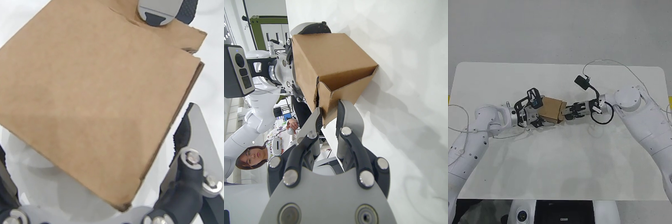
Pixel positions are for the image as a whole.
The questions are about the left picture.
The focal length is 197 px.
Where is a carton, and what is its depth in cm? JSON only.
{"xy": [79, 89], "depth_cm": 8.8}
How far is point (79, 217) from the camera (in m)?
0.135
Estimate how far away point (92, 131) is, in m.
0.082
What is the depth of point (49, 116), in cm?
8.3
